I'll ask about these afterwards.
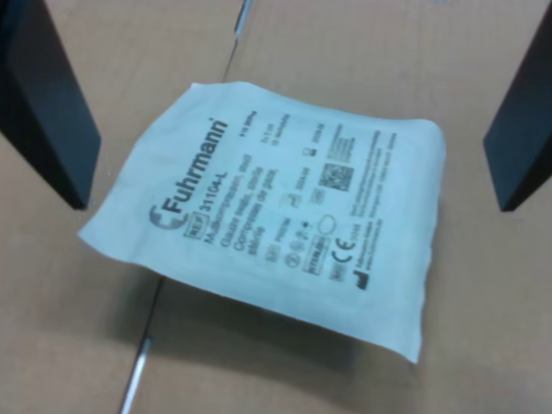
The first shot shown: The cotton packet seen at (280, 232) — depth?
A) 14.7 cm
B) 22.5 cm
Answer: A)
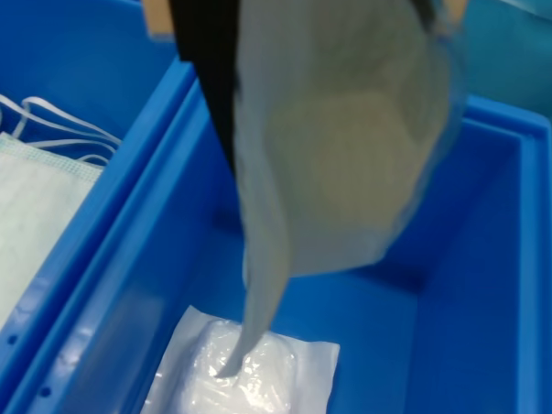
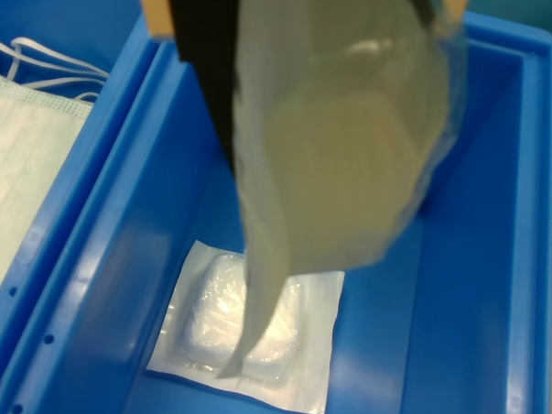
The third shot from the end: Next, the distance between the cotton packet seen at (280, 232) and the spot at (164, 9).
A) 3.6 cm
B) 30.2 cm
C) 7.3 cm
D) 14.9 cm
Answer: D)
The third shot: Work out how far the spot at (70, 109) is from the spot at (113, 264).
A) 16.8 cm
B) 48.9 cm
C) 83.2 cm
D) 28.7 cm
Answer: A)
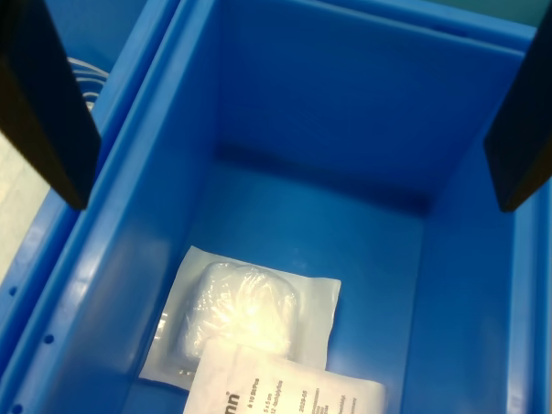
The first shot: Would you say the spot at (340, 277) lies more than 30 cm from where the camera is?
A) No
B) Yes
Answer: A)
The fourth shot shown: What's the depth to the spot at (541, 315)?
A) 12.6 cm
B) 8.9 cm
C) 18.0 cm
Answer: C)
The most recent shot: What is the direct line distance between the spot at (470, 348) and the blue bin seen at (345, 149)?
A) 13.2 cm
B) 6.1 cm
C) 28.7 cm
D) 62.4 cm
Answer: A)
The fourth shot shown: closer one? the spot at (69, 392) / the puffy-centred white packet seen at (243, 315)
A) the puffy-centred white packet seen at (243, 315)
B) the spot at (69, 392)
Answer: B)
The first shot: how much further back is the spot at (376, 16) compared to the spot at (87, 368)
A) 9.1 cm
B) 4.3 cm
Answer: A)
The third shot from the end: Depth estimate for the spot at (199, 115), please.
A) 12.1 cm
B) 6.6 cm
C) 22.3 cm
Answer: C)
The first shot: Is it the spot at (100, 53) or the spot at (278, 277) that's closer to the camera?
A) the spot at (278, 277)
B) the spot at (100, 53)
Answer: A)
